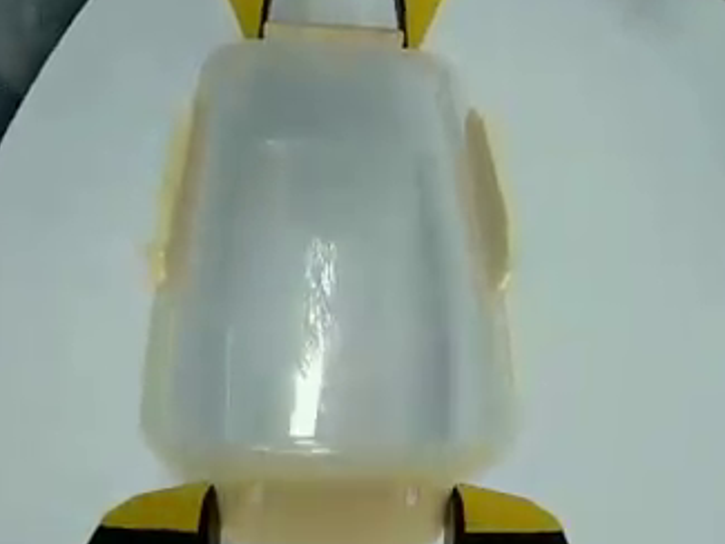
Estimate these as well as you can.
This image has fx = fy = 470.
Query: Which sits closer to the camera, pixel x=1, y=480 or pixel x=195, y=76, in this frame?
Result: Pixel x=1, y=480
Query: Which sits closer to the camera, pixel x=143, y=509 or pixel x=536, y=384, in this frame?
Result: Pixel x=143, y=509
Query: Which sits closer to the camera, pixel x=199, y=45 or pixel x=324, y=183, in this frame?
Result: Pixel x=324, y=183
Query: Estimate the true distance between pixel x=536, y=384 and pixel x=143, y=509. (in cm) A rough figure will do.
Result: 19 centimeters
Query: distance camera pixel x=97, y=311
(in cm) A rough figure will do.
Result: 20 centimeters
